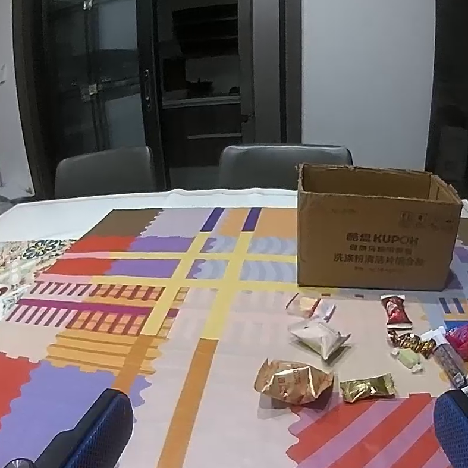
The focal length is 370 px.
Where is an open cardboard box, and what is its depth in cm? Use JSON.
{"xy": [377, 235], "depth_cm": 48.7}
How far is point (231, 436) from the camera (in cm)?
33.3
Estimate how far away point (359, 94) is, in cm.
141.1
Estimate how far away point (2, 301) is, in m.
0.52
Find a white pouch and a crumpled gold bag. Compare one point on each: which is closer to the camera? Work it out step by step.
White pouch: pixel (320, 338), depth ≈ 41.8 cm
Crumpled gold bag: pixel (294, 382), depth ≈ 35.4 cm
Compare the depths: 35.4 < 41.8
Closer: crumpled gold bag
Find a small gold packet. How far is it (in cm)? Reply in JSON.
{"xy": [368, 388], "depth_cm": 37.0}
